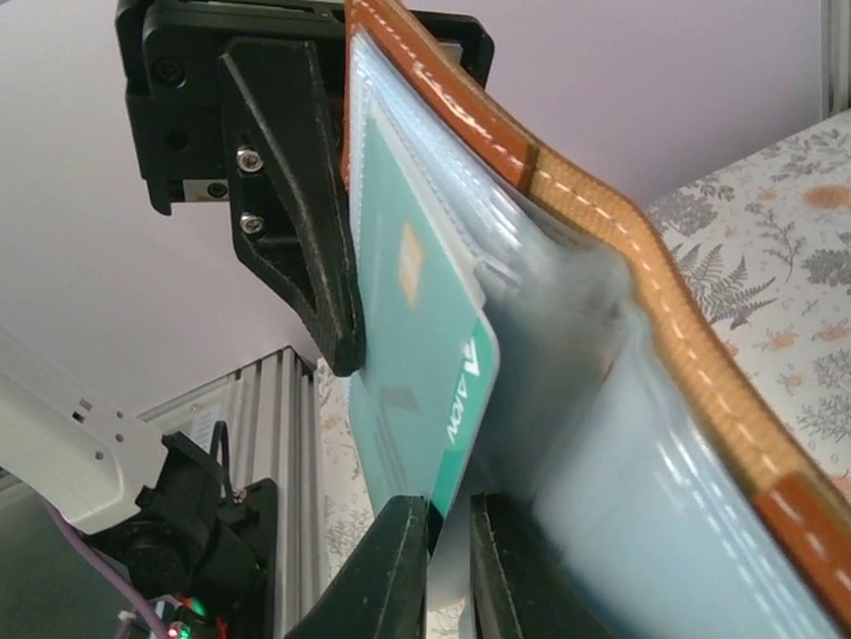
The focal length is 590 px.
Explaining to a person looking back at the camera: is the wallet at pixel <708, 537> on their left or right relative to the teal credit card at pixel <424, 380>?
Left.

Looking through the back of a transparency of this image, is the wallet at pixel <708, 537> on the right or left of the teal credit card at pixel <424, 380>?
Left.

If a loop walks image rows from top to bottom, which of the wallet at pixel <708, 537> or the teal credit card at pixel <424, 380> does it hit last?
The wallet.

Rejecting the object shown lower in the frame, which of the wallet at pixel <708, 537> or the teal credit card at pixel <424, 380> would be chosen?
The teal credit card.

